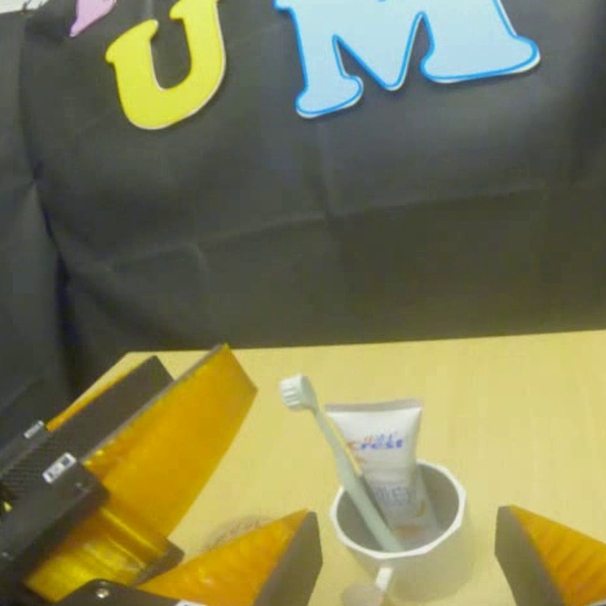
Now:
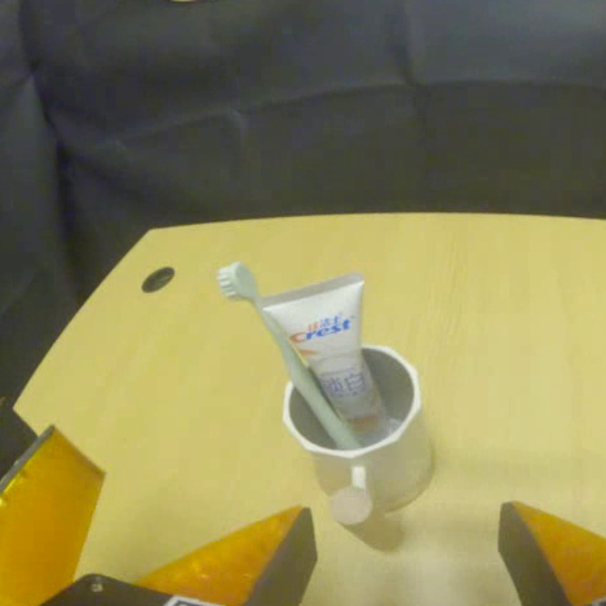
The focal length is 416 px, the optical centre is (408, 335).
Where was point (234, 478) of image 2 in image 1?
hidden
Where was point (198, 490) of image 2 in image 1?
hidden
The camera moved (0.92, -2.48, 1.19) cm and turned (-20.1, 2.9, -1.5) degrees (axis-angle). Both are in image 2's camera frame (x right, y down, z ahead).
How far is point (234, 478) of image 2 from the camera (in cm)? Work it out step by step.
In image 1: hidden, so can't triangulate
Depth ≈ 30.4 cm
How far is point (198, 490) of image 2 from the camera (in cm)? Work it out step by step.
In image 1: hidden, so can't triangulate
Depth ≈ 29.8 cm
